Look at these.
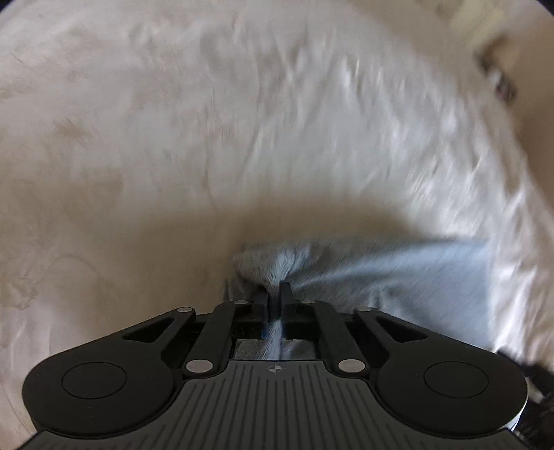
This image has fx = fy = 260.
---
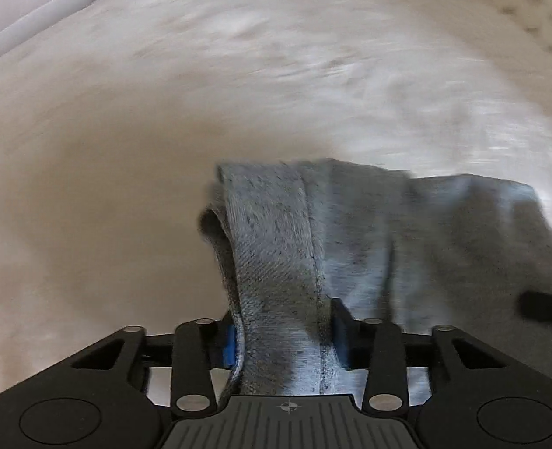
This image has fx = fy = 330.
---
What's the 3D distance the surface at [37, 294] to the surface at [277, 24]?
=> Approximately 51.2cm.
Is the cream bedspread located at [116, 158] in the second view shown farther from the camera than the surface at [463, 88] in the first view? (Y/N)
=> N.
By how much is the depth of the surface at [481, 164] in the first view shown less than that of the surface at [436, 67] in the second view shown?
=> 15.3cm.
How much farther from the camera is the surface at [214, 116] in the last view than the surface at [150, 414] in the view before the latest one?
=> 28.4cm.
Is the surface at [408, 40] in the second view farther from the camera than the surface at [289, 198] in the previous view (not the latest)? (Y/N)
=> Y.
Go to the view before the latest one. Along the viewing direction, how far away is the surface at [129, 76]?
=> Approximately 21.1cm.
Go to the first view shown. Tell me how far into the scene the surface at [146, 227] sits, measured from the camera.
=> Approximately 17.3cm.
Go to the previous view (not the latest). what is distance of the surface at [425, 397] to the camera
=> Approximately 4.4cm.
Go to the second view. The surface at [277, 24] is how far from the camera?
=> Approximately 47.7cm.
